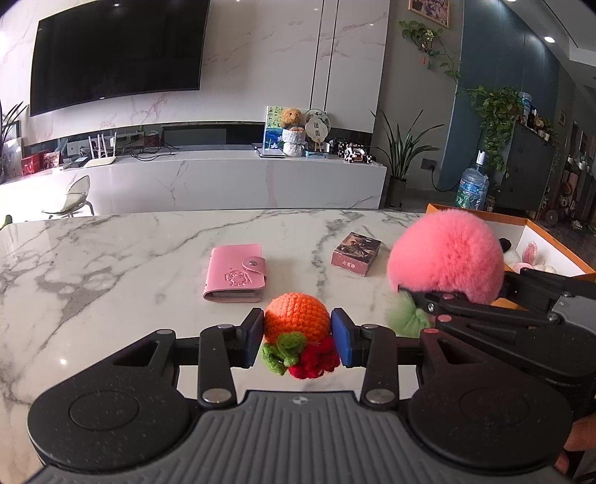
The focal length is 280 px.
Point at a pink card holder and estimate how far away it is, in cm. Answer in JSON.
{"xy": [237, 271], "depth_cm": 34.5}
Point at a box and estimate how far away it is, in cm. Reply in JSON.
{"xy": [357, 252], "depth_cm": 41.1}
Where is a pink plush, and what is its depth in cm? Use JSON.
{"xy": [450, 251], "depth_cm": 14.5}
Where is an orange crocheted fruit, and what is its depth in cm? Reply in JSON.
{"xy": [292, 311], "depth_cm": 13.7}
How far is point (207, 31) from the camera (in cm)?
119.5
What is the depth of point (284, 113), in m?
1.535
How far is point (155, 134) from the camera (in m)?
1.453
